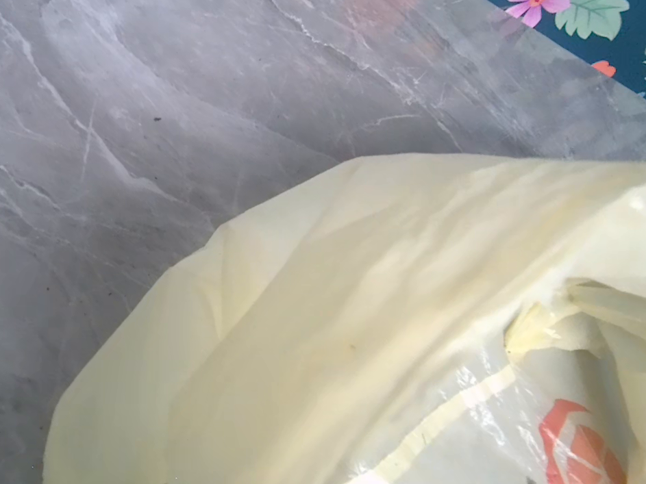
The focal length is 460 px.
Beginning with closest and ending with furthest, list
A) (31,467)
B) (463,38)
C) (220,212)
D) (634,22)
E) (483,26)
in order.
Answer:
(31,467)
(220,212)
(463,38)
(483,26)
(634,22)

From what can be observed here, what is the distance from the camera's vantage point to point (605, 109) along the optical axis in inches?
19.81

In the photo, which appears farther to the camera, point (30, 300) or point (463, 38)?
point (463, 38)

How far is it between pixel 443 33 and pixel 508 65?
0.073 m

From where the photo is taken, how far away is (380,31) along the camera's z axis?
1.082 ft

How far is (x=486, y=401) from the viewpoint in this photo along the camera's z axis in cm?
24.1

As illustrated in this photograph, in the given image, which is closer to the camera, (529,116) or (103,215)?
(103,215)

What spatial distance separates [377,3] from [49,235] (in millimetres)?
281

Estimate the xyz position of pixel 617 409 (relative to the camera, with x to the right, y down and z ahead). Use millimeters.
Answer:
(138, 78, 276)

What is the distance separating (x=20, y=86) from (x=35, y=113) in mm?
13

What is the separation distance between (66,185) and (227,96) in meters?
0.095

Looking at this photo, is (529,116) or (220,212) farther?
(529,116)

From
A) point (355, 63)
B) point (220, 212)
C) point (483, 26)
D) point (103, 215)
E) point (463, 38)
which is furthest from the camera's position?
point (483, 26)

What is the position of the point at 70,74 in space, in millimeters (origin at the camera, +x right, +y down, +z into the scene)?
(-103, -65, 170)

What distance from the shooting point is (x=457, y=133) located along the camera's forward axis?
333mm

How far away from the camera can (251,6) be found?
0.259 m

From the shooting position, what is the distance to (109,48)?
188 mm

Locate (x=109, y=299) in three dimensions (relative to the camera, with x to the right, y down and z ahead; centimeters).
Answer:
(-7.5, 1.9, 14.8)

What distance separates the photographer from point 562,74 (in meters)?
0.482

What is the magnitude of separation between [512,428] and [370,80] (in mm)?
190

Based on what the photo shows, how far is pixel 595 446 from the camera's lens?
266 millimetres

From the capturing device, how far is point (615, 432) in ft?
0.906
